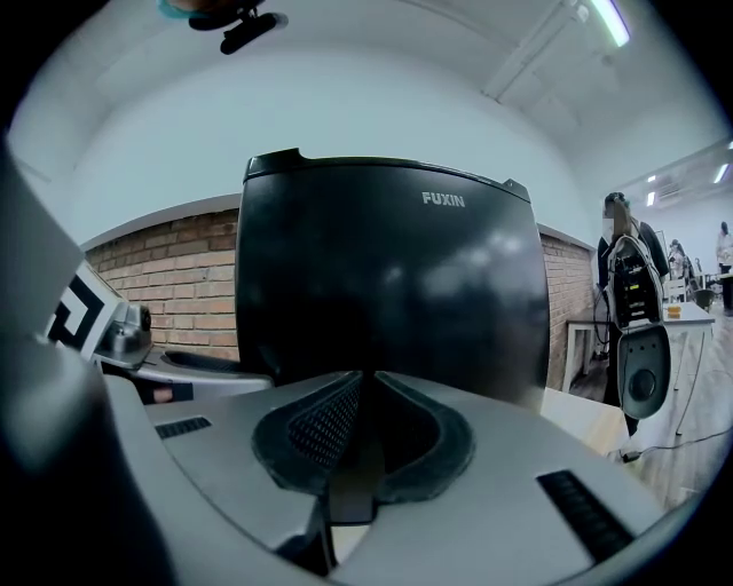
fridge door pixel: (x=388, y=286)
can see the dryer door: false
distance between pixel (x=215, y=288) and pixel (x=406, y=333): 71.2 centimetres
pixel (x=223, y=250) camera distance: 54.8 centimetres
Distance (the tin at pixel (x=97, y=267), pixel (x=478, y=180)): can't see any tin
